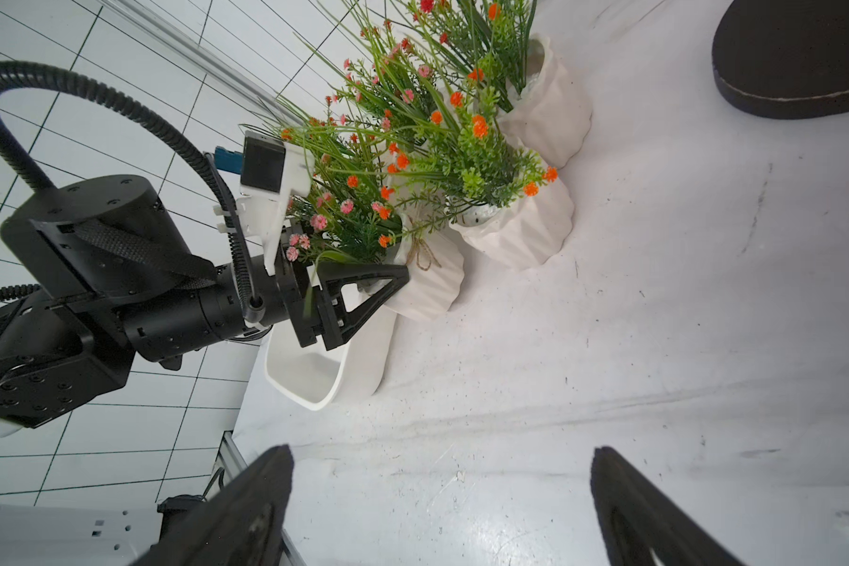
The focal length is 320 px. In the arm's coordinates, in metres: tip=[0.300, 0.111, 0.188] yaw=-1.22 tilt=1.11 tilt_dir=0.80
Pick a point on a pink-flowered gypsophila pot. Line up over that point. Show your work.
Pink-flowered gypsophila pot: pixel (549, 119)
Going straight down, the gripper lands at: (610, 461)
Error right in the image: about 0.021 m (measured parallel to the ground, though from here the point appears left of the landing spot)
Error up in the image: about 0.235 m
Image right, in the arm's axes = (cos(yaw), sin(yaw)) = (cos(-1.22), sin(-1.22)) = (0.344, -0.939)
Image up, in the arm's axes = (-sin(yaw), cos(yaw)) = (0.939, 0.344)
Move = error right * image right + error up * image up = 0.021 * (0.344, -0.939) + 0.235 * (0.939, 0.344) = (0.228, 0.061) m
New position = tip + move = (0.300, 0.111) + (0.228, 0.061) = (0.528, 0.172) m
Length of the move = sqrt(0.228^2 + 0.061^2) = 0.236 m
Lined up before the move (within 0.02 m)? 0.236 >= 0.02, so no
